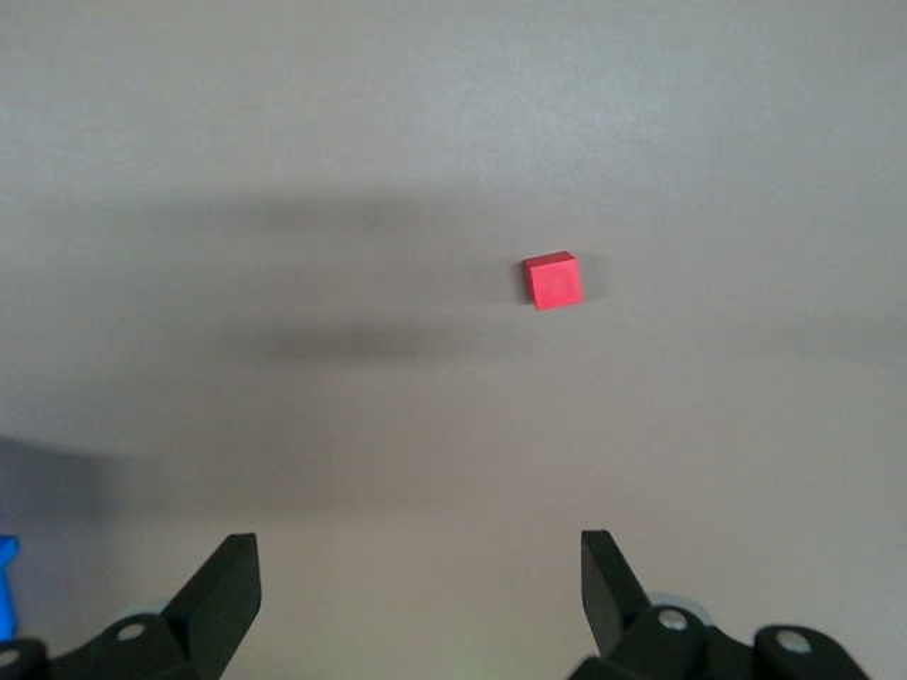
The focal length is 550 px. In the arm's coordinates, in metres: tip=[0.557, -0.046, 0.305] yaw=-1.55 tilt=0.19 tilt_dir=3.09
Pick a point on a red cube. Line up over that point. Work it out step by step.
Red cube: pixel (553, 275)
Where the gripper would land: (444, 301)
Error right in the image ~ 0.085 m
Error up in the image ~ 0.026 m
Image right, in the arm's axes = (cos(yaw), sin(yaw)) = (cos(-1.55), sin(-1.55)) = (0.021, -1.000)
Image up, in the arm's axes = (-sin(yaw), cos(yaw)) = (1.000, 0.021)
Move = error right * image right + error up * image up = 0.085 * (0.021, -1.000) + 0.026 * (1.000, 0.021) = (0.028, -0.084) m
Target = tip + move = (0.557, -0.046) + (0.028, -0.084) = (0.585, -0.130) m
Length of the move = sqrt(0.028**2 + (-0.084)**2) = 0.089 m
Already lined up (within 0.02 m)? 0.089 >= 0.02, so no
